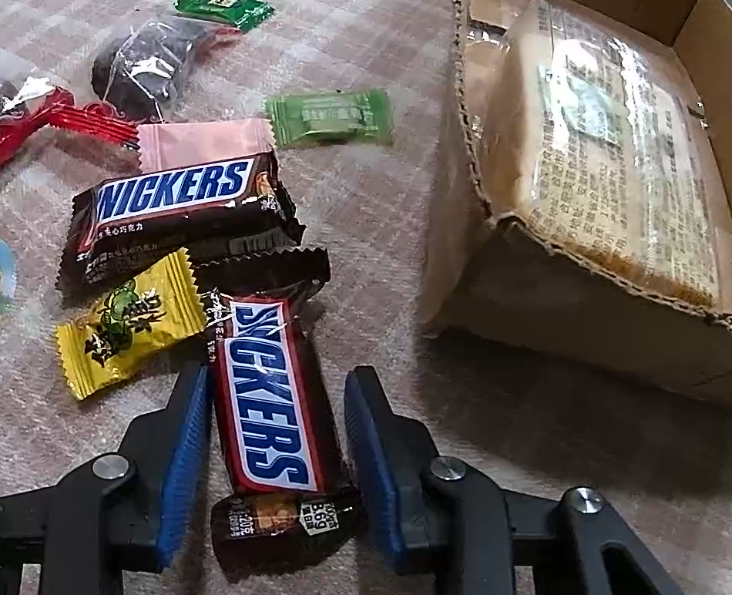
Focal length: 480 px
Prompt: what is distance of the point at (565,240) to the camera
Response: roughly 11.2 centimetres

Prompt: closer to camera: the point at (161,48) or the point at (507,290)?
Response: the point at (507,290)

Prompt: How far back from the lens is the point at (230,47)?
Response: roughly 18.3 centimetres

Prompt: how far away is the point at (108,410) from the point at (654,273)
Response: roughly 15.4 centimetres

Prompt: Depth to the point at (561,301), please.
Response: roughly 9.5 centimetres

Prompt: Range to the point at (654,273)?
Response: roughly 11.3 centimetres

